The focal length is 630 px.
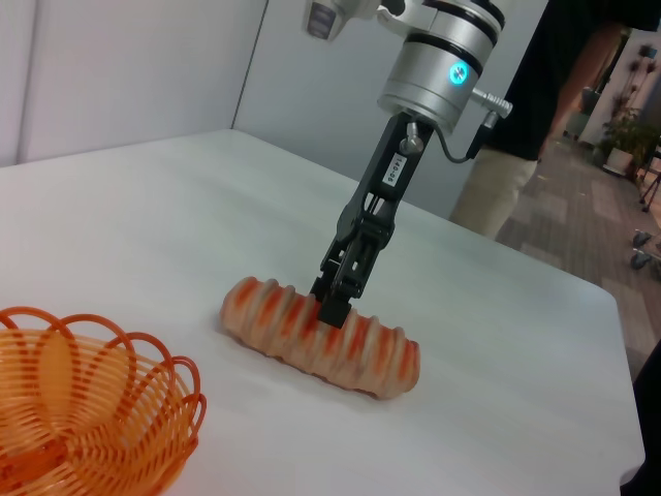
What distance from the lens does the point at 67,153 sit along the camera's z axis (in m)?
0.618

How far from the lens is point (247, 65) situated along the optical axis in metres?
0.861

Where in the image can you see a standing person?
[537,135]

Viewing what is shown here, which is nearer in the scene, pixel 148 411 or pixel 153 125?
pixel 148 411

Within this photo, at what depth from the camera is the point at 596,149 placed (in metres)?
5.490

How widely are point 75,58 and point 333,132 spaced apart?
1.308 feet

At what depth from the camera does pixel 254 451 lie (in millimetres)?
340

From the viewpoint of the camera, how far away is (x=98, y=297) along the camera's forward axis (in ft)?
1.388

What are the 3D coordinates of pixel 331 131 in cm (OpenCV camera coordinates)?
(1.0, -16.9, 89.1)

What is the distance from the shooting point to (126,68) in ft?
2.093

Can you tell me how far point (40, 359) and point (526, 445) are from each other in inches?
12.13

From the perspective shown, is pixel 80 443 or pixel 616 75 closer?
pixel 80 443

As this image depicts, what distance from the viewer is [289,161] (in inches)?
33.47

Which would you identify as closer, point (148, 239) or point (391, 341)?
point (391, 341)

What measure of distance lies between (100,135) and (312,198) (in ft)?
0.787

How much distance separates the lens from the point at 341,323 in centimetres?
39.5

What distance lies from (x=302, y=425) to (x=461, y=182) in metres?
0.603

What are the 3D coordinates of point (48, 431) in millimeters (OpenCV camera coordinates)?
(-124, 81, 286)
